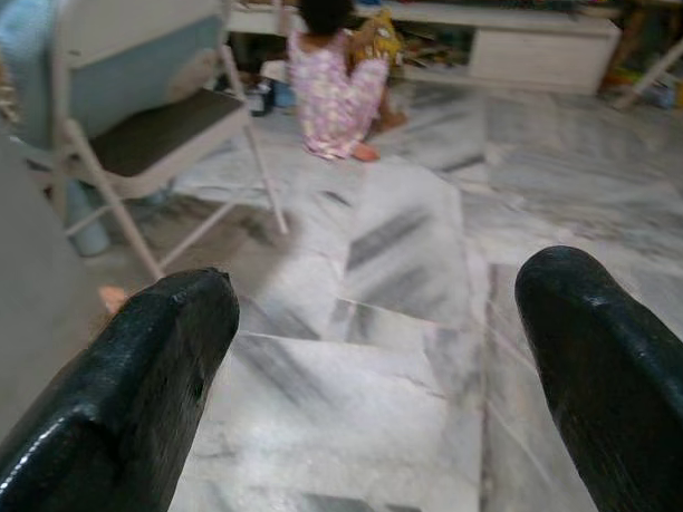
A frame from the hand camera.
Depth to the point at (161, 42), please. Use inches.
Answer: 31.3 inches.
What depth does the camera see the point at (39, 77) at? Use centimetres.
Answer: 63.5 centimetres.
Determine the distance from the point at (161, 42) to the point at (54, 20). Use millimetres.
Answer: 221 millimetres.
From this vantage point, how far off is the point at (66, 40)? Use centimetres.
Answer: 61.3 centimetres.
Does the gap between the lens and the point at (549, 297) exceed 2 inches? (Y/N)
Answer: Y.
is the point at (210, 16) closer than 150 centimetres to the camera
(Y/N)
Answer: Y.
